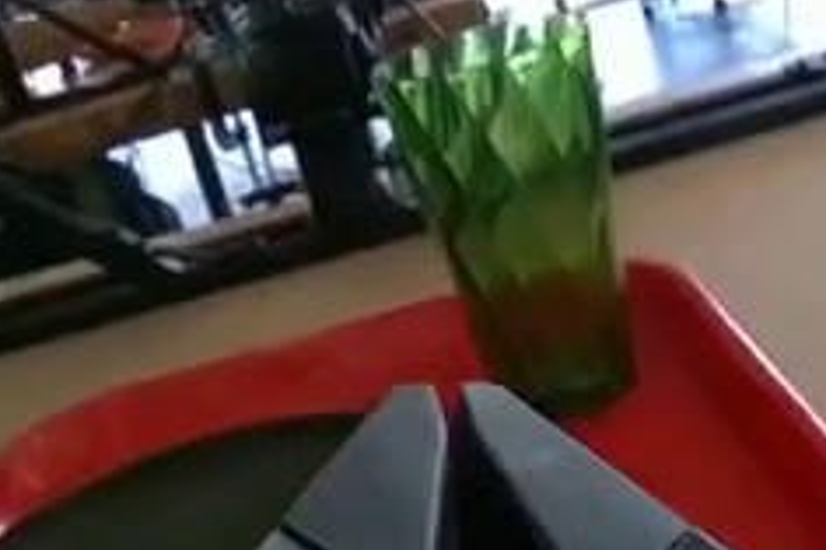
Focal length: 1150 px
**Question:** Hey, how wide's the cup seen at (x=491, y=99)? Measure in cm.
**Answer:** 7.0

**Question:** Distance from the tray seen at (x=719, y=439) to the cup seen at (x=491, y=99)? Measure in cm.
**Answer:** 15.9

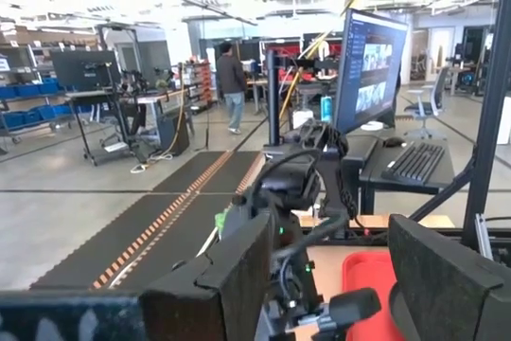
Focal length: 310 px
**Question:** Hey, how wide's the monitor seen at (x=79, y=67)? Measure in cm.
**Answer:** 49.9

